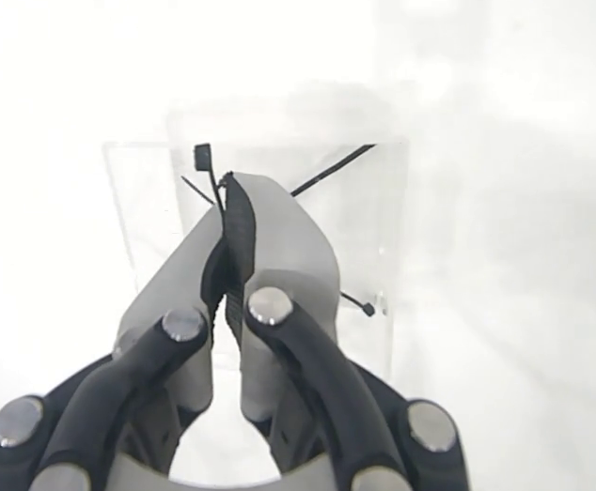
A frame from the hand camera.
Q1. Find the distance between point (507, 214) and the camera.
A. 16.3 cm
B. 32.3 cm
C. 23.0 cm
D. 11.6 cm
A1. A

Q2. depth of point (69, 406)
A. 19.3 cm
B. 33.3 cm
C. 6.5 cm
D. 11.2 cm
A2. C

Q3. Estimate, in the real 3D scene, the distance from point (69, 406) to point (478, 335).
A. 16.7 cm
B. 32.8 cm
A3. A

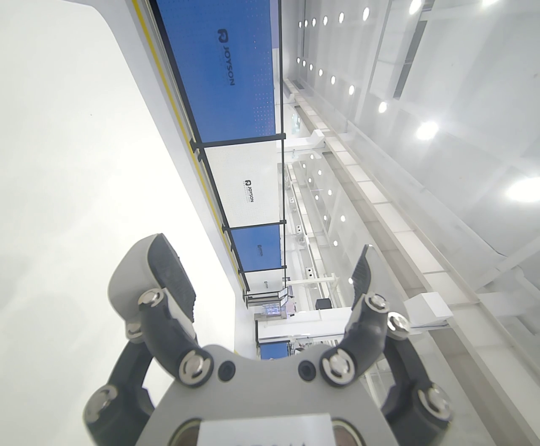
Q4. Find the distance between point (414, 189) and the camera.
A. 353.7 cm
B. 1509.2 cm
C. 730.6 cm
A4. A

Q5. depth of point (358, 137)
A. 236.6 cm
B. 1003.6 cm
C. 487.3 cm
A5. C

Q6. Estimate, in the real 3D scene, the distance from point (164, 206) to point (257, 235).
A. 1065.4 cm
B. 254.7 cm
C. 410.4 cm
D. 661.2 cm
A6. B

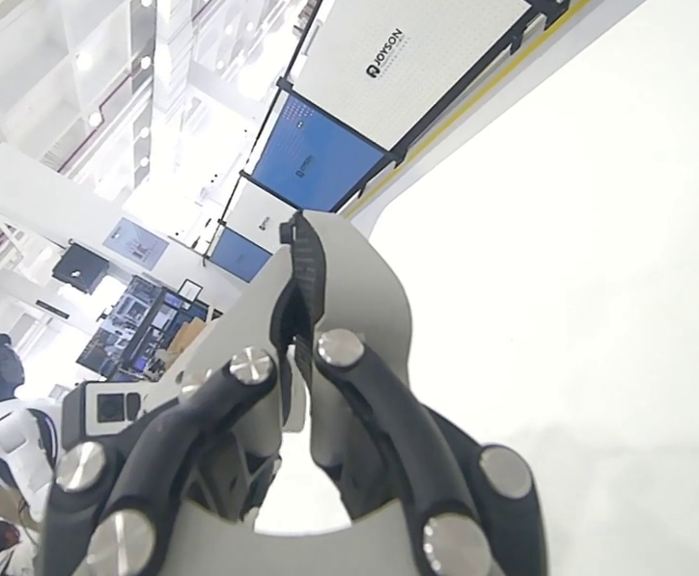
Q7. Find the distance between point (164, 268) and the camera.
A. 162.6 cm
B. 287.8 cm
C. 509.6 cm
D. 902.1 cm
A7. C

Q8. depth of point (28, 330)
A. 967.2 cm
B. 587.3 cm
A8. B

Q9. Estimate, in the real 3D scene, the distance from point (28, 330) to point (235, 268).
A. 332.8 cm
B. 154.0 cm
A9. A

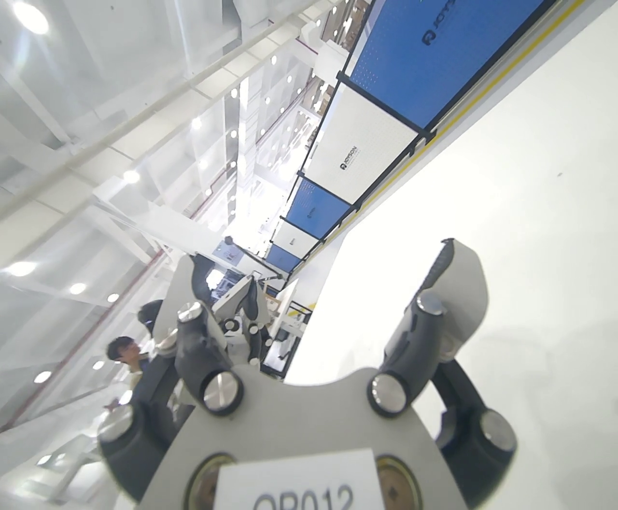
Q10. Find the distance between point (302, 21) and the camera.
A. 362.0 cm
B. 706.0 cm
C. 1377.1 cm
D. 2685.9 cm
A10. B

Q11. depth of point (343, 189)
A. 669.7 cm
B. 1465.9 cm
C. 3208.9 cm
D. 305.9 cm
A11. D

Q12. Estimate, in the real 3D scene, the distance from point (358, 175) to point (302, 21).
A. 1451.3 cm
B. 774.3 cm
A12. B

